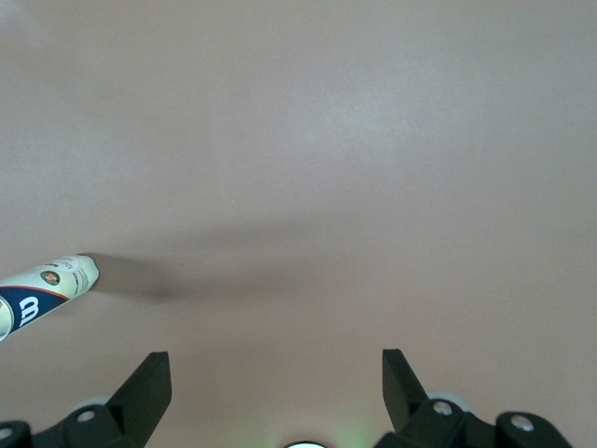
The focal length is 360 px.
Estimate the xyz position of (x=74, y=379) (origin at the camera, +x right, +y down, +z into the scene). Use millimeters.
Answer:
(-447, 303, 705)

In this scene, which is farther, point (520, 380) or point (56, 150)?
point (520, 380)

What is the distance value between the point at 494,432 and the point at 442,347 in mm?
637

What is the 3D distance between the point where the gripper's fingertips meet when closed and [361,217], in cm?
49.4

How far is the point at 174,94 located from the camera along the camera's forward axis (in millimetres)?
612

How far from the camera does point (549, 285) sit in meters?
0.649

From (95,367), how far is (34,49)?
1.915ft

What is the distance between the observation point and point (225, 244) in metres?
0.652

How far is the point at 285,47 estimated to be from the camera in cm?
59.5

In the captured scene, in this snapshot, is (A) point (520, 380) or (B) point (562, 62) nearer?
(B) point (562, 62)

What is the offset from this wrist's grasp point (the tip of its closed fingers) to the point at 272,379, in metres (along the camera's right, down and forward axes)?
(-0.043, 0.237, 0.530)

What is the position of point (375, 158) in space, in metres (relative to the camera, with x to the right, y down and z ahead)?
(0.128, -0.116, 0.620)

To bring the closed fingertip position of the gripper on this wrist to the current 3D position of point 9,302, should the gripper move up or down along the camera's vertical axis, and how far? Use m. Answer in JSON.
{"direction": "down", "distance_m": 0.041}

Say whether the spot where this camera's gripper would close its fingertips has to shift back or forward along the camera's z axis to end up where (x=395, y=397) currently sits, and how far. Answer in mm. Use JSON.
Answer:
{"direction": "back", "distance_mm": 29}

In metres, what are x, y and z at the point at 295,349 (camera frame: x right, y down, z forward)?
(-0.010, 0.235, 0.682)

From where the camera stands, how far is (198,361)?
0.691m

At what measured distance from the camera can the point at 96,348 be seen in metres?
0.693

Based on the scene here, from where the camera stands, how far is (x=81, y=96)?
616 millimetres

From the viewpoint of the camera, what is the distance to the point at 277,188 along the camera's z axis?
0.633 metres

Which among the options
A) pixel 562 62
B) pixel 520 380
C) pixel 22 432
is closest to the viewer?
pixel 22 432

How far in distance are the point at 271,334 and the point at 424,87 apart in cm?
51.4

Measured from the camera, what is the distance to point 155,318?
679 mm

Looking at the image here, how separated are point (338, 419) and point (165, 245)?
473 millimetres

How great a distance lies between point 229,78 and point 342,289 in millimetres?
417

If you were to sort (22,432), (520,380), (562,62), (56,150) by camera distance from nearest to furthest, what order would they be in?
1. (22,432)
2. (562,62)
3. (56,150)
4. (520,380)

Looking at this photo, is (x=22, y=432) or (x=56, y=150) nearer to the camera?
(x=22, y=432)

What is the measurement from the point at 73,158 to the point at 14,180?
119mm
